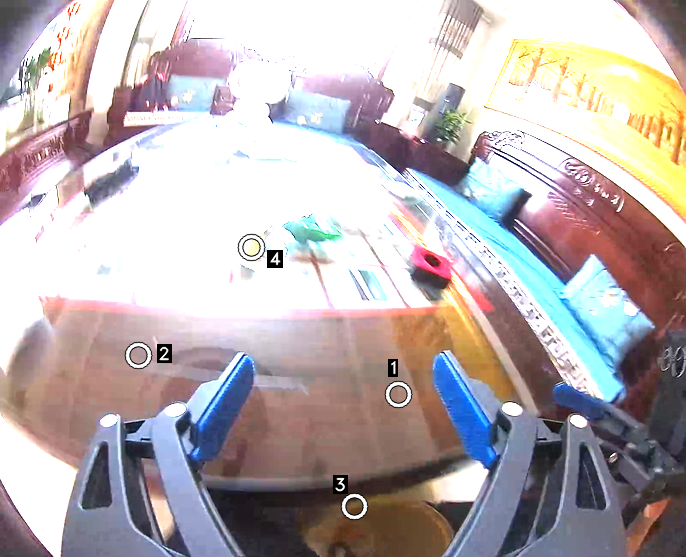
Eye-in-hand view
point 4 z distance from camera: 28.5 cm
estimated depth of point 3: 13.2 cm
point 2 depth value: 15.4 cm
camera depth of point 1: 21.9 cm
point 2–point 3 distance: 19.4 cm
